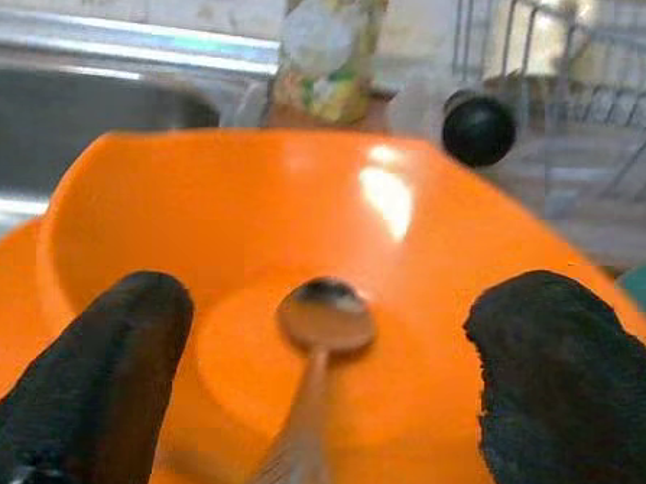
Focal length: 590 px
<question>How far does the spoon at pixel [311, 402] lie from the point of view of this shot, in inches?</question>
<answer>approximately 7.5 in</answer>
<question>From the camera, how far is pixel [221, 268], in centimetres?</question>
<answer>approximately 25.2 cm</answer>
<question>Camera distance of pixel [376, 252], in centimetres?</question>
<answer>approximately 27.1 cm</answer>
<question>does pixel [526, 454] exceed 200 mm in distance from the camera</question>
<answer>no</answer>
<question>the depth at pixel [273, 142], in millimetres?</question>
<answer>approximately 273 mm</answer>
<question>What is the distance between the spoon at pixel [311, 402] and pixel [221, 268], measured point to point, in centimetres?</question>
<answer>approximately 8.4 cm</answer>
